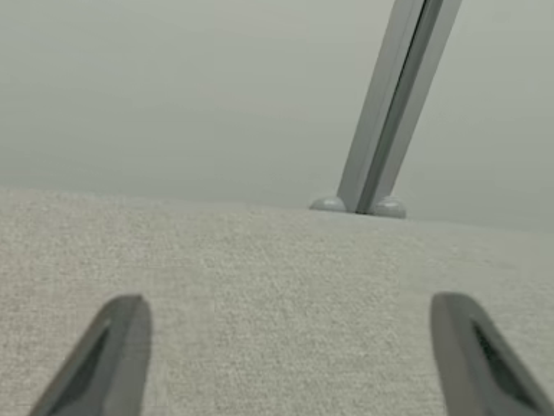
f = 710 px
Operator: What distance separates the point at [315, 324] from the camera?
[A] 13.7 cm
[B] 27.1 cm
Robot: B
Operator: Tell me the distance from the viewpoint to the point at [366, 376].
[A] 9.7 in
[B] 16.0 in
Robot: A
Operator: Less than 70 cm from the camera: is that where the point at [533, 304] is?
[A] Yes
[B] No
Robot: A
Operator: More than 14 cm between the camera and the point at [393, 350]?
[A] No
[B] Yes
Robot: B
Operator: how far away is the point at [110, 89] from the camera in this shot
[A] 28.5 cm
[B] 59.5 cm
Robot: B
